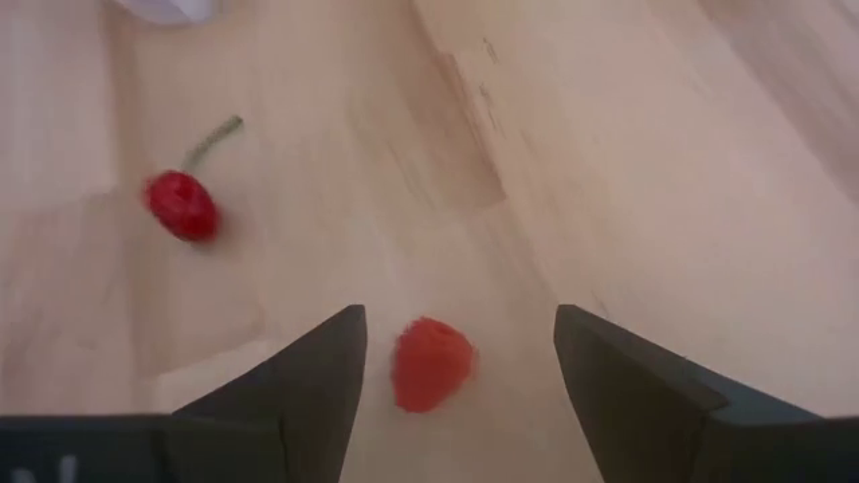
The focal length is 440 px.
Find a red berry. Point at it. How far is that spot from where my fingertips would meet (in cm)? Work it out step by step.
Where the fingertips would meet: at (468, 320), depth ≈ 10.9 cm
Red berry: at (180, 203), depth ≈ 14.3 cm
Forward = object depth - fingertip depth = 14.3 - 10.9 = 3.4 cm
Right of the fingertips ≈ -9.2 cm
Down from the fingertips ≈ -3.3 cm
Distance = √(forward² + right² + down²) = √(3.4² + (-9.2)² + (-3.3)²) = 10.3 cm
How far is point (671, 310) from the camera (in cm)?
14.2
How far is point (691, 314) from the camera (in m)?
0.141
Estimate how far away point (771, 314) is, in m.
0.140
